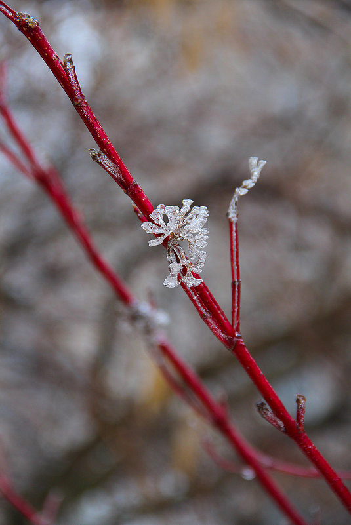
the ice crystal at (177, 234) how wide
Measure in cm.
around 2.0 centimeters
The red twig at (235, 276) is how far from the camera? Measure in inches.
around 7.6 inches
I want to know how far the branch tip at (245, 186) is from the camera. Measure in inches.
around 7.6 inches
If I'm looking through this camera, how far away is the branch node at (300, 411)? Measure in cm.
around 18.9 centimeters
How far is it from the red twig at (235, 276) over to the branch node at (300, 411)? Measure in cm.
around 5.5 centimeters
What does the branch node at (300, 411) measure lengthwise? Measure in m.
around 0.014 meters
